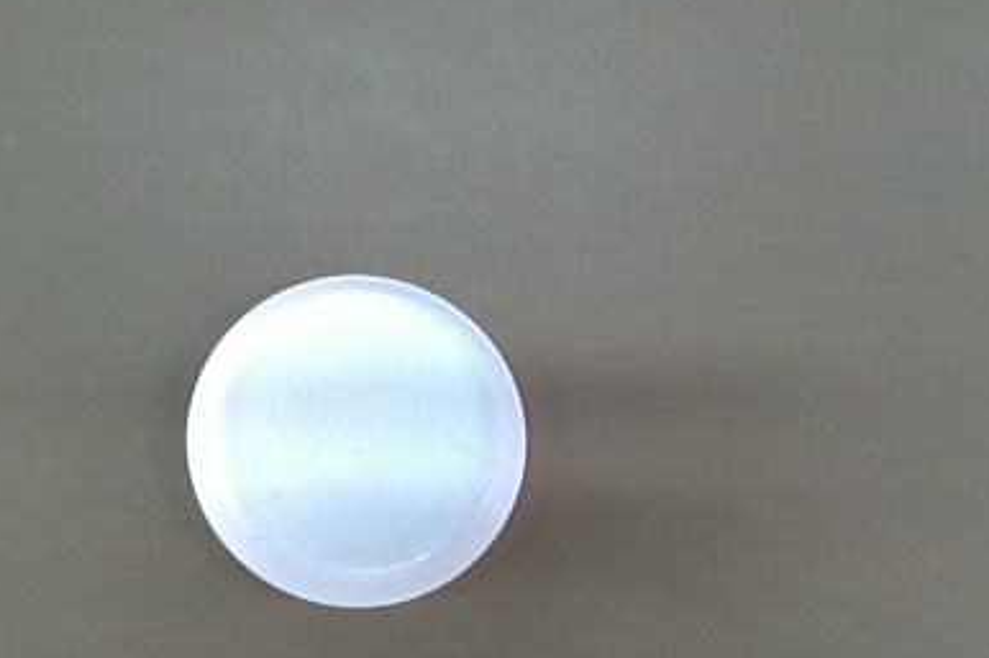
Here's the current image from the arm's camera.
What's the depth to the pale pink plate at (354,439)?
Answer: 56cm
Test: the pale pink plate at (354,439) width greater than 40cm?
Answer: No
